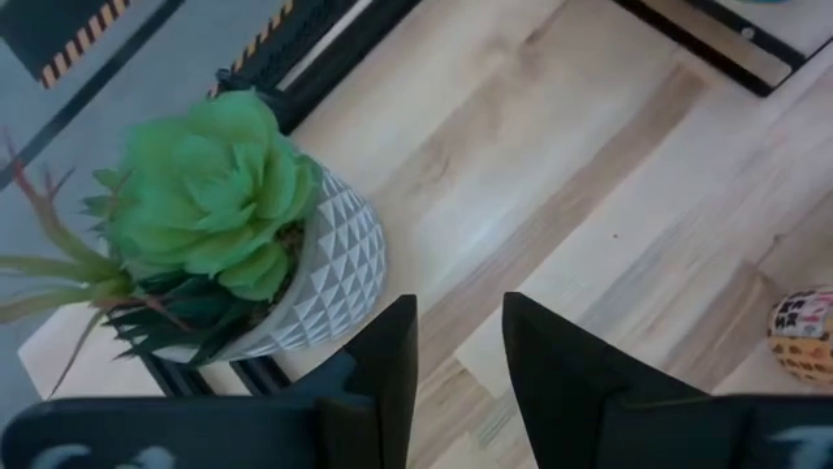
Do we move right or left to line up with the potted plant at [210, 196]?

left

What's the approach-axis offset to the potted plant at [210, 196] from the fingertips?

8.5 centimetres

